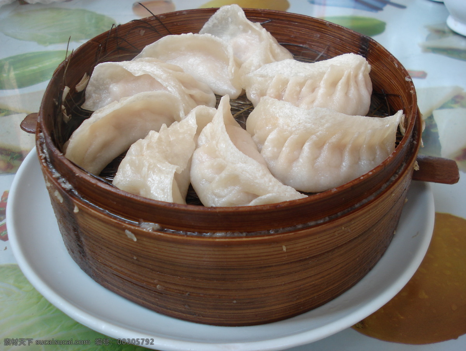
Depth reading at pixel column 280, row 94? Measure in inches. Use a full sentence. Judging by eye, pixel column 280, row 94 is 14.7 inches from the camera.
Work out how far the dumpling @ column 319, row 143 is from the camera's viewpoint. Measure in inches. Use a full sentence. The camera depth at the dumpling @ column 319, row 143 is 12.9 inches.
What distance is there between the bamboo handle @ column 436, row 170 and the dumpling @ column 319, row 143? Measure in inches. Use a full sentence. The dumpling @ column 319, row 143 lies at a distance from the bamboo handle @ column 436, row 170 of about 3.0 inches.
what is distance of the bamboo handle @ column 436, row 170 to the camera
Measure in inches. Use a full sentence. Looking through the camera, the bamboo handle @ column 436, row 170 is about 14.1 inches away.
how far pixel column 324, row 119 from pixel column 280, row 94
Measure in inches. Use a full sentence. The distance from pixel column 324, row 119 to pixel column 280, row 94 is 2.4 inches.
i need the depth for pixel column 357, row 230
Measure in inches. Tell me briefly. The camera depth at pixel column 357, row 230 is 12.0 inches.
